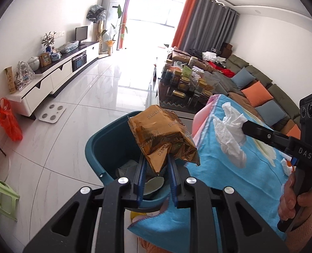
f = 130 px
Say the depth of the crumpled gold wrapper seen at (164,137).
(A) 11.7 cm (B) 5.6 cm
A
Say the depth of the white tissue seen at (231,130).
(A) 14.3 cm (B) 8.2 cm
A
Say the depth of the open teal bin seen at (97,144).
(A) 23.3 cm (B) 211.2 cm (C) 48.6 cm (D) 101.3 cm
A
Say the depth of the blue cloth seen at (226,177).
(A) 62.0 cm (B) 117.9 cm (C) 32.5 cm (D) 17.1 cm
D
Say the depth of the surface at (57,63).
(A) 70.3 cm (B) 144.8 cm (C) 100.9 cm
C
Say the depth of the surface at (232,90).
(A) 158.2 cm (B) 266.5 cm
A
